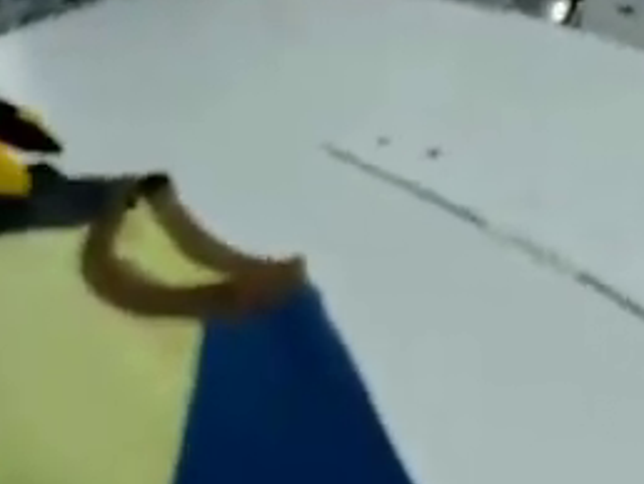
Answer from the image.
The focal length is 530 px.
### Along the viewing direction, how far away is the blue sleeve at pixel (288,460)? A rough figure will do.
Around 0.15 metres.

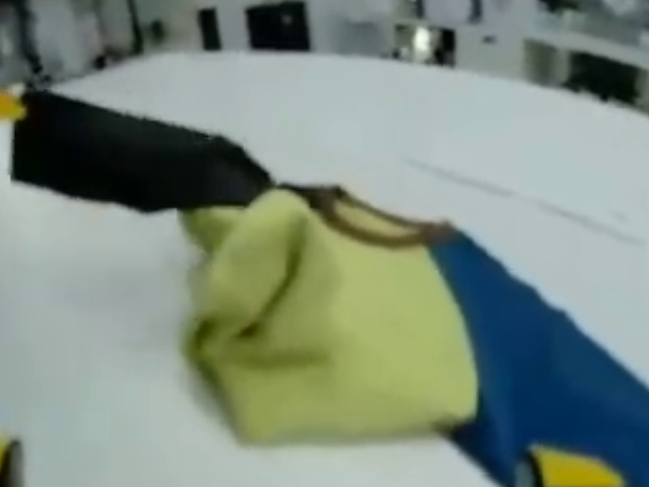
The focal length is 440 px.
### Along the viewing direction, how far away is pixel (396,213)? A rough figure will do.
Around 0.44 metres.

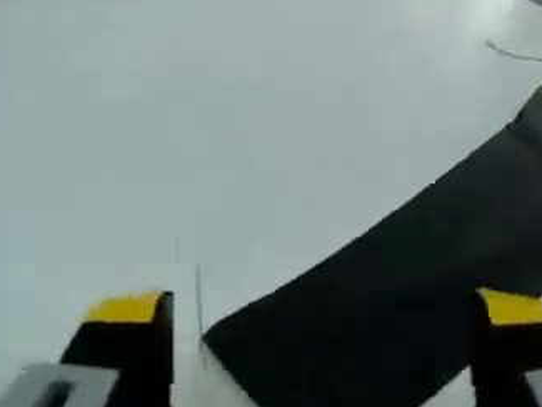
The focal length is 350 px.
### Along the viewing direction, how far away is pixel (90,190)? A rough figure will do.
Around 0.22 metres.

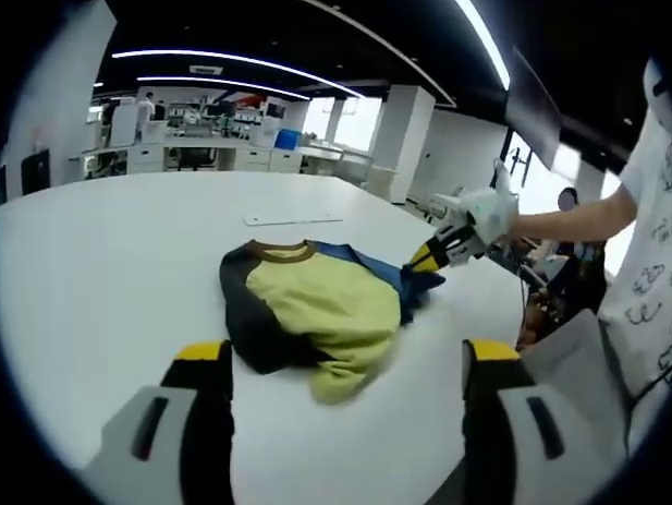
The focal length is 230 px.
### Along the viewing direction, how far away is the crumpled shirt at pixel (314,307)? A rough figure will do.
Around 0.27 metres.

